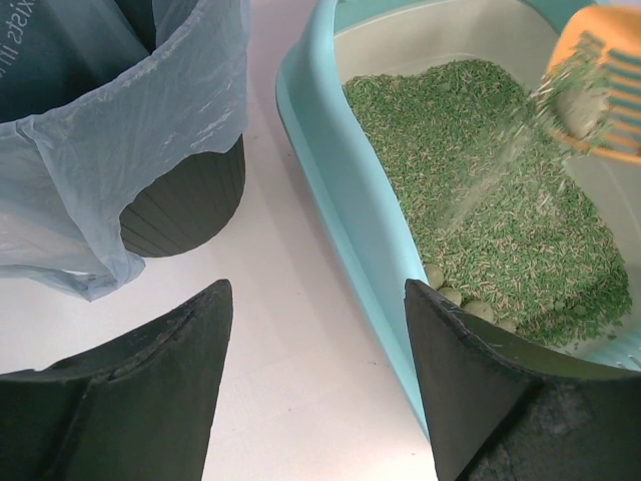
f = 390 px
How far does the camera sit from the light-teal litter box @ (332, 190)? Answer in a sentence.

The scene depth at the light-teal litter box @ (332, 190) is 33 cm.

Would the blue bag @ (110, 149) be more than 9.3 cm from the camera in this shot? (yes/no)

Yes.

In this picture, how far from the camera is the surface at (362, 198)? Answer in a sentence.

The surface at (362, 198) lies at roughly 29 cm from the camera.

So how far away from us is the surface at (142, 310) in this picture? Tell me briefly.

The surface at (142, 310) sits 39 cm from the camera.

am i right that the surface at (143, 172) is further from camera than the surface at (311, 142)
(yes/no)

No.

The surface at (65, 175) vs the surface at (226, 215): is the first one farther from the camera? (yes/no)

No.

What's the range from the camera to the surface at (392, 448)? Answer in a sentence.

In this image, the depth of the surface at (392, 448) is roughly 38 cm.

